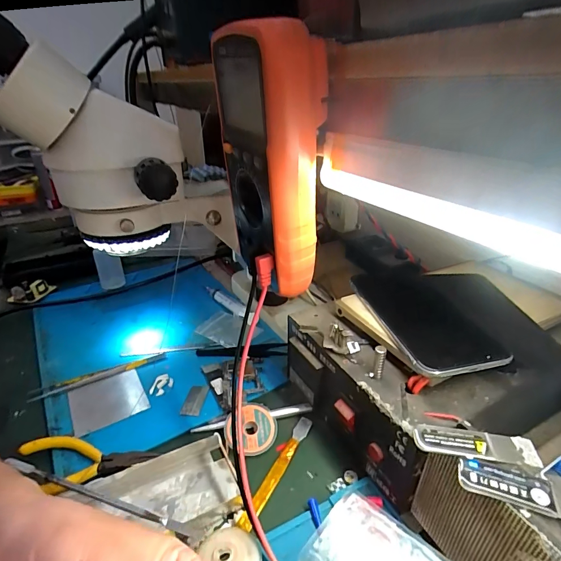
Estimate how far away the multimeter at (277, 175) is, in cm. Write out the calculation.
Edge pixels: (266, 17), (291, 298)
Real size ~ 20.9 cm
Apparent size = sqrt((291 - 266)**2 + (298 - 17)**2) = 282 px
Focal length ~ 370 px
Distance from the camera = focal length * real size / apparent size = 370 * 20.9 / 282 = 27.4 cm
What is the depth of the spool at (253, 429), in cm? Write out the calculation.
Edge pixels: (223, 429), (277, 429)
Real size ~ 4.8 cm
Apparent size = 277 - 223 = 54 px
Distance from the camera = focal length * real size / apparent size = 370 * 4.8 / 54 = 32.9 cm
